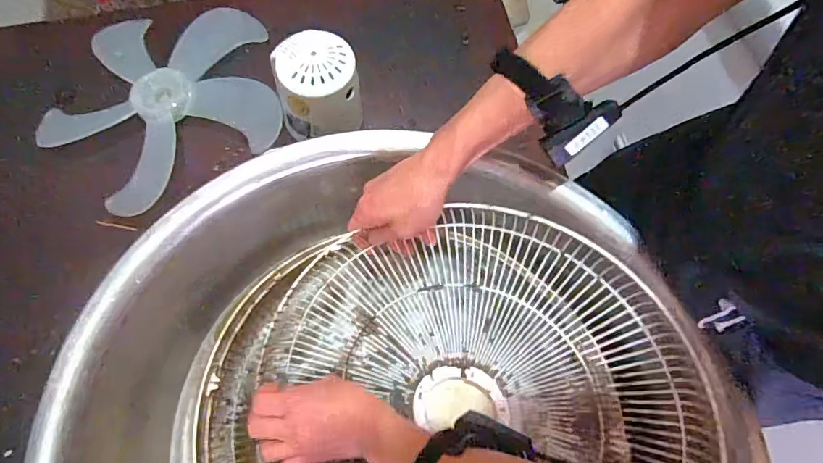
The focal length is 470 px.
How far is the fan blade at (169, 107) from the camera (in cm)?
71.2
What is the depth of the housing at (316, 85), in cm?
64.7
